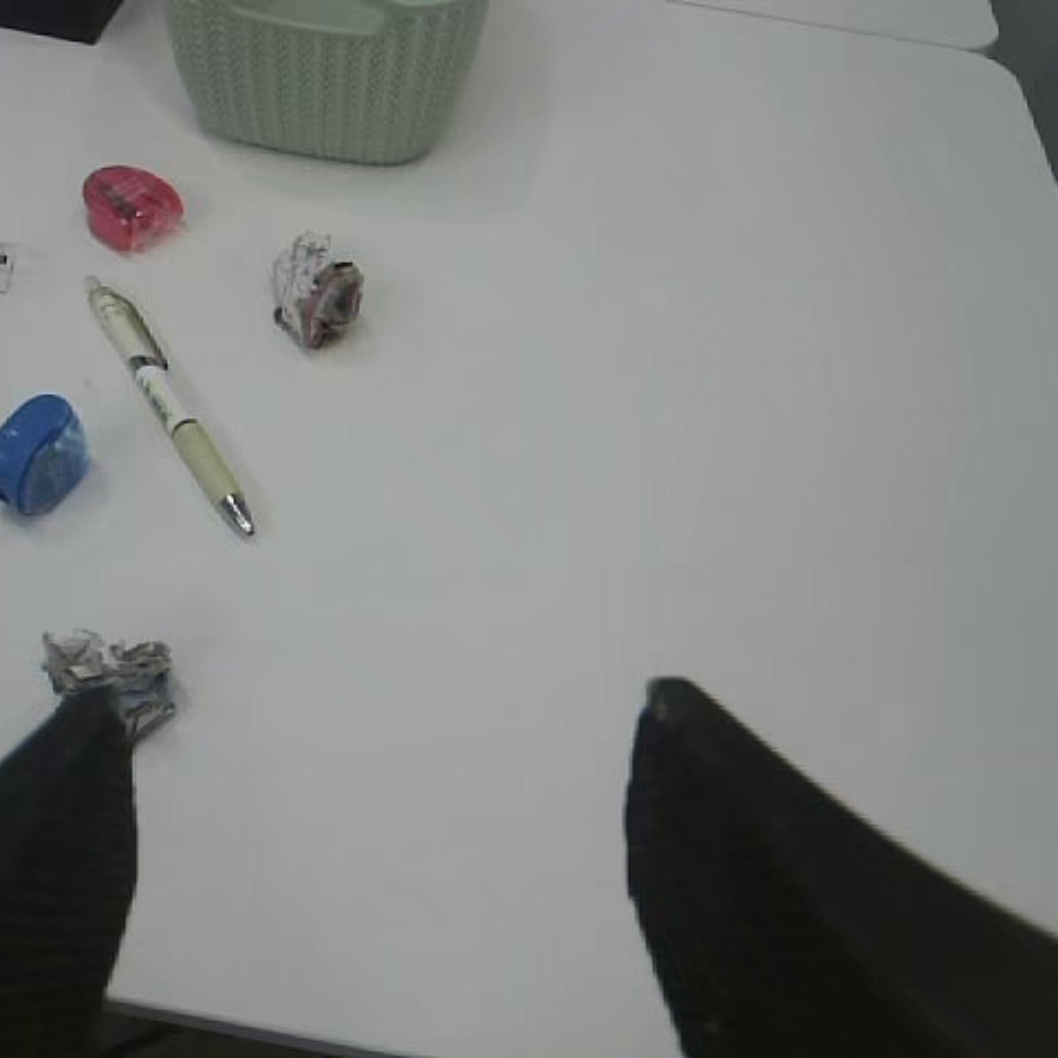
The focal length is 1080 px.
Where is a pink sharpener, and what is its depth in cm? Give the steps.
Position in the image: (135, 208)
Edges: (107, 168), (153, 241)
Size in the image = sqrt((153 - 107)**2 + (241 - 168)**2) = 86 px
Physical size ~ 4.0 cm
Depth = focal length * physical size / size in the image = 1080 * 4.0 / 86 = 50.2 cm
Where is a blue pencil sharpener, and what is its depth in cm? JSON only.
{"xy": [38, 452], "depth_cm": 37.1}
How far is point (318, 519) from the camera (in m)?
0.402
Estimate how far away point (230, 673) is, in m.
0.361
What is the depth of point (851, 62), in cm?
62.2
